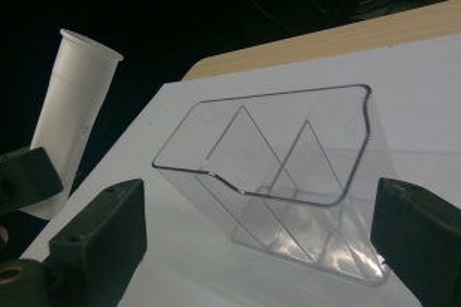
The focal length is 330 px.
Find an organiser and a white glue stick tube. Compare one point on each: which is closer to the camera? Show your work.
Organiser: pixel (276, 160), depth ≈ 23.9 cm
White glue stick tube: pixel (85, 63), depth ≈ 13.6 cm
Depths: 13.6 < 23.9
Closer: white glue stick tube
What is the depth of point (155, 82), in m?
1.253
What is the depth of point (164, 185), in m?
0.384
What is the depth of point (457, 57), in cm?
26.8
